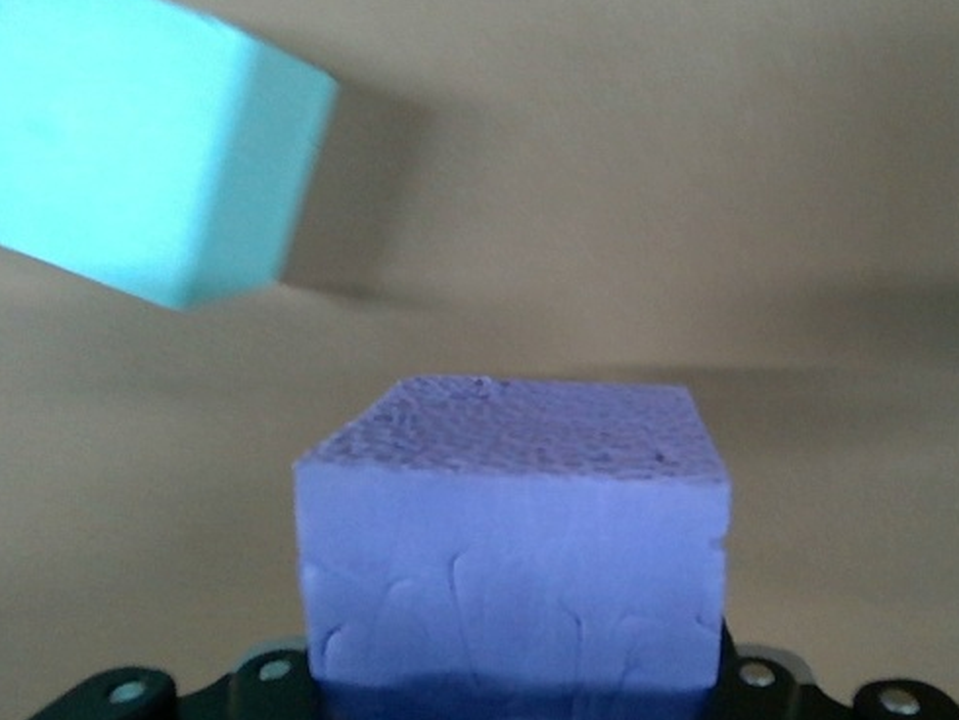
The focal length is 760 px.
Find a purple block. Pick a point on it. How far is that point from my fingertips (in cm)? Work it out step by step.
Where the fingertips would meet: at (535, 623), depth ≈ 16.4 cm
Purple block: at (505, 535), depth ≈ 10.3 cm
Ahead = object depth − fingertip depth = 10.3 − 16.4 = -6.1 cm
Right of the fingertips ≈ 0.0 cm
Down from the fingertips ≈ -3.5 cm
Distance = √(ahead² + right² + down²) = √((-6.1)² + 0.0² + (-3.5)²) = 7.0 cm
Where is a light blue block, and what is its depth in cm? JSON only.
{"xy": [136, 141], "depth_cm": 15.5}
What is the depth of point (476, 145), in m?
0.215
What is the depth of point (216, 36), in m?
0.152
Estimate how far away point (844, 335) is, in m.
0.226
